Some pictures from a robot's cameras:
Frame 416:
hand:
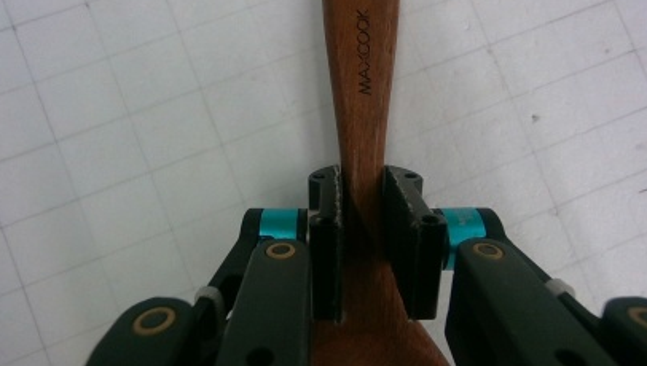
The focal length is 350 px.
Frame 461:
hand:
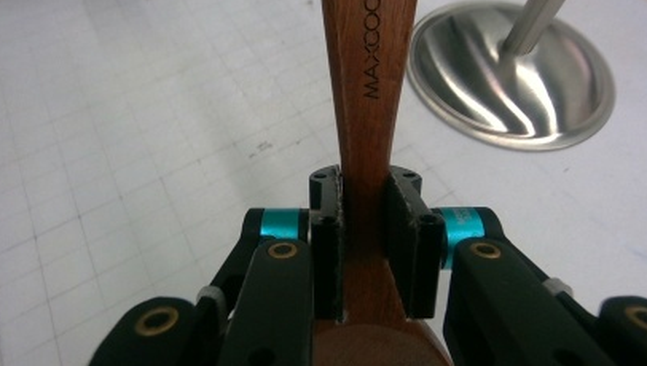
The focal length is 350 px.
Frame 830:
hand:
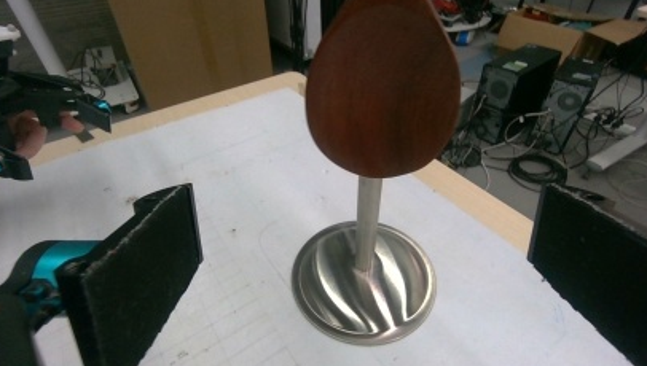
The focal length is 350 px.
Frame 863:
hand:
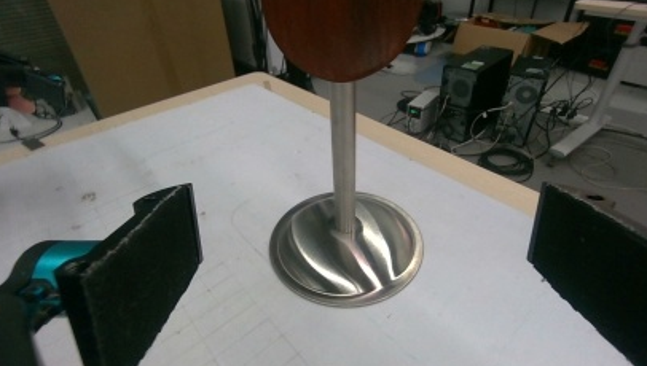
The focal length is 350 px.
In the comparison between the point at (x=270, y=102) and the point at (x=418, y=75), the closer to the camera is the point at (x=270, y=102).
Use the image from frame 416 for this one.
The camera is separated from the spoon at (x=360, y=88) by 9.1 centimeters.
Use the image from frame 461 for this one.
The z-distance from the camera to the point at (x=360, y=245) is 9.5 centimeters.
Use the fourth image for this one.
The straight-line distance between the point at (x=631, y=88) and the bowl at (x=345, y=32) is 268.4 centimeters.
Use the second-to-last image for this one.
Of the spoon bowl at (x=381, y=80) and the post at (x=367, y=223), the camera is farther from the post.
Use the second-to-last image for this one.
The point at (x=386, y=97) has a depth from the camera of 16.4 centimeters.
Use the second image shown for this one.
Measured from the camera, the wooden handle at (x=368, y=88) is 8.1 centimeters away.
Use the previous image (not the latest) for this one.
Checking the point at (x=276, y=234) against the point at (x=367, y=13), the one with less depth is the point at (x=367, y=13).
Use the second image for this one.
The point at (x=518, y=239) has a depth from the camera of 18.8 centimeters.
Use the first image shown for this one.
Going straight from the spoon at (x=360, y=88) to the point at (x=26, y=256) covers 11.4 centimeters.
